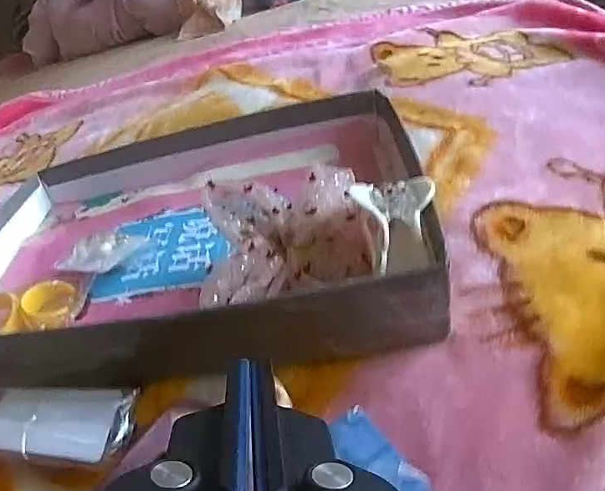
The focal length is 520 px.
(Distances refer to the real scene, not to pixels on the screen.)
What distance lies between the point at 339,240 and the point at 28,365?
164mm

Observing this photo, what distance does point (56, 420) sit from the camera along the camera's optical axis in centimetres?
19.9

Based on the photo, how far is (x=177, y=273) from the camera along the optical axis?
289mm

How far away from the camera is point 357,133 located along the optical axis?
1.260ft

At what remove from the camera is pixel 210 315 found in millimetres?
198

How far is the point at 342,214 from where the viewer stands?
0.252 metres

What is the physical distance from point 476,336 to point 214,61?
2.051 feet

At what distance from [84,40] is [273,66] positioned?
40.39 inches

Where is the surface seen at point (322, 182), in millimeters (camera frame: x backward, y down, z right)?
(-259, -32, 10)

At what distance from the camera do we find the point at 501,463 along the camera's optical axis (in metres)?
0.158

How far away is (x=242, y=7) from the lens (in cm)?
115.8

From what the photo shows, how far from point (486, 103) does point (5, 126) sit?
75.9 centimetres

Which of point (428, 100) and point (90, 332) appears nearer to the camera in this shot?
point (90, 332)

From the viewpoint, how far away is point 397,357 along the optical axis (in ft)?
0.684

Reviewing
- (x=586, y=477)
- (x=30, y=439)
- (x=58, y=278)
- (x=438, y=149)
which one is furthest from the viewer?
(x=438, y=149)

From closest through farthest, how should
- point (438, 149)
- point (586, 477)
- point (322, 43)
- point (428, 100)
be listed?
point (586, 477), point (438, 149), point (428, 100), point (322, 43)

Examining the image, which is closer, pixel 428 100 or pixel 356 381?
pixel 356 381

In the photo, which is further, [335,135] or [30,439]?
[335,135]

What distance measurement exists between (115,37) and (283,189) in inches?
47.07

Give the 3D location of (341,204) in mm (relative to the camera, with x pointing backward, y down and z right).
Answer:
(-254, -20, 19)

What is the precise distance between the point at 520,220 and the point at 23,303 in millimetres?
287

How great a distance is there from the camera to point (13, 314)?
0.879ft

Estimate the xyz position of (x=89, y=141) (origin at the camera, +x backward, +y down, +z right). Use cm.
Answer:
(-55.8, -12.3, -24.8)
